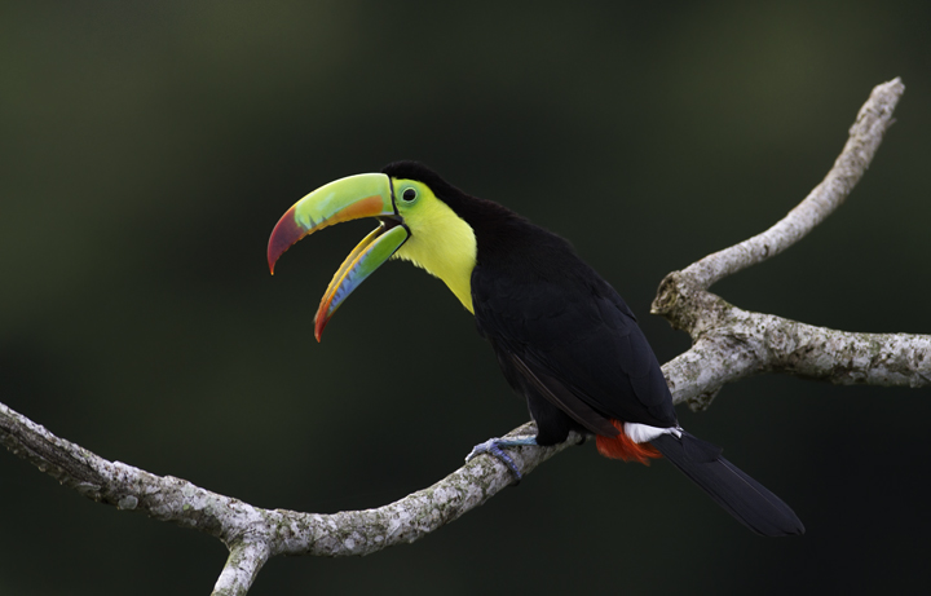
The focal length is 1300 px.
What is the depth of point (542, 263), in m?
1.043
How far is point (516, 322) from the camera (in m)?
1.013
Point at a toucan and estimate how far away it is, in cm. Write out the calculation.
Pixel: (528, 325)
Edges: (334, 181), (803, 530)
Size in pixels = sqrt((803 - 334)^2 + (530 - 181)^2) = 585 px
True size ≈ 45.5 cm
Depth = focal length * true size / size in pixels = 1300 * 45.5 / 585 = 101.1 cm
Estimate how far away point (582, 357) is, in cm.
98.4
